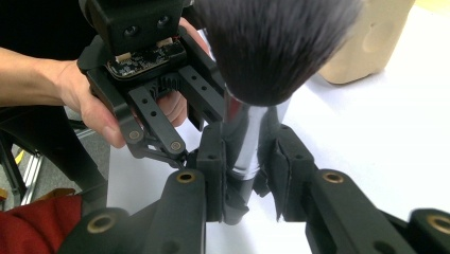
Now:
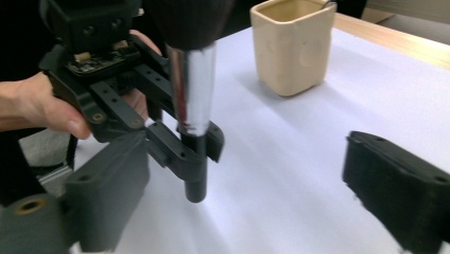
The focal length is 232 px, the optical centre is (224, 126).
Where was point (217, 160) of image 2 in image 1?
moved
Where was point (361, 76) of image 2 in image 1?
[434, 66]
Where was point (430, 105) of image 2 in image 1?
out of view
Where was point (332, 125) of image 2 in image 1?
[390, 124]
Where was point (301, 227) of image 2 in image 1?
hidden
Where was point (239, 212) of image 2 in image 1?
[274, 209]
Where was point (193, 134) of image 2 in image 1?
moved
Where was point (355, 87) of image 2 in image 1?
[424, 79]
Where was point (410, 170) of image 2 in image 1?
on the gripper
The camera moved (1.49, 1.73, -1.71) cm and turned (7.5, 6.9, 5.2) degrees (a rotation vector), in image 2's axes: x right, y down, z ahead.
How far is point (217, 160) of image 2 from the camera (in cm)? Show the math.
Match in image 1: it moved, so can't triangulate
Depth: about 15.1 cm
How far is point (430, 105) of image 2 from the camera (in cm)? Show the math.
Match in image 1: out of view, so can't triangulate
Depth: about 26.9 cm
